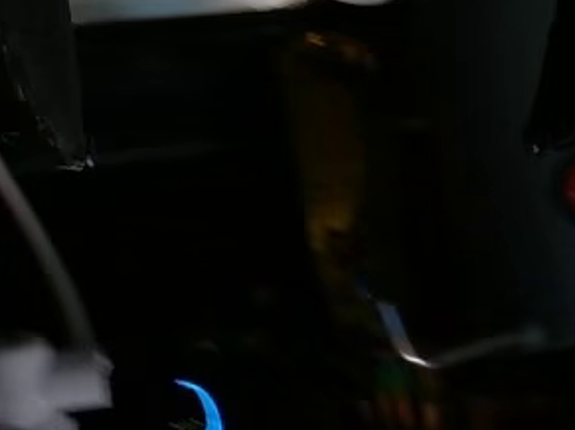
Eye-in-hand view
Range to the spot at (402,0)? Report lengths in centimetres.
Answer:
Approx. 52.5 centimetres
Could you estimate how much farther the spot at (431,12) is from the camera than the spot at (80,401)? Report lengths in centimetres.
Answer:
Approx. 14.2 centimetres
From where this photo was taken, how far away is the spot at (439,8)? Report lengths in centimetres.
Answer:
Approx. 50.0 centimetres
